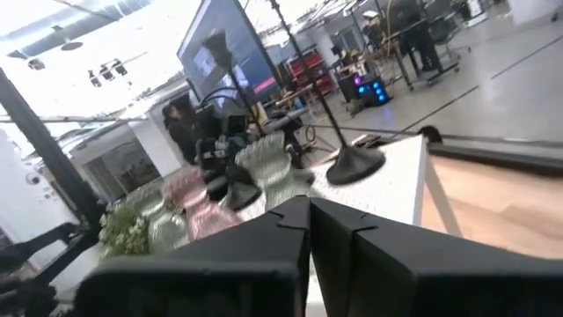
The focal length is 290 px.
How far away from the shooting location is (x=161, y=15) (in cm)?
425.6

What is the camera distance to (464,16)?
5.018 m

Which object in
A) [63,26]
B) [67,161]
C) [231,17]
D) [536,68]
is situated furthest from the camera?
[63,26]

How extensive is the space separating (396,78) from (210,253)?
228.70 inches

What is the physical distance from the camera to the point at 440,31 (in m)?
5.065

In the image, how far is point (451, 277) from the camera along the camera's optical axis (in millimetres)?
43

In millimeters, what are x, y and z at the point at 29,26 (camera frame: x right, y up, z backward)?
(-3501, 1836, -3925)

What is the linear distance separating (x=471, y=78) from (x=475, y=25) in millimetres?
1702

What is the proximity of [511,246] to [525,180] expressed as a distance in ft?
0.449

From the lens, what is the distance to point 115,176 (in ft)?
14.680

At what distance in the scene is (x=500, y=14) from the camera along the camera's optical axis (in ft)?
15.524

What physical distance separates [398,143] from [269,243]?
30.5 cm

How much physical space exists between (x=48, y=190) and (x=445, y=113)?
517.6 cm

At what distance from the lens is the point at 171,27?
4.307m

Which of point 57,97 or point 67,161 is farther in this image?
point 57,97

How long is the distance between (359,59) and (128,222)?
5314 millimetres

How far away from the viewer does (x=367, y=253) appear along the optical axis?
0.062 metres

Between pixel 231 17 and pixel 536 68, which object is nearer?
pixel 231 17

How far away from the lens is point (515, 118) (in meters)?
2.466

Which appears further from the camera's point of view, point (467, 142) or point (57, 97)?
point (57, 97)

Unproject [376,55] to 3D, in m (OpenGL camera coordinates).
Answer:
(1.722, 1.878, -5.160)

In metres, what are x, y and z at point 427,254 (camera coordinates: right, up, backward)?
(0.027, -0.018, -0.053)

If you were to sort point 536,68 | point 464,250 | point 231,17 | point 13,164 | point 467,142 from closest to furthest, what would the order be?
point 464,250, point 231,17, point 467,142, point 536,68, point 13,164
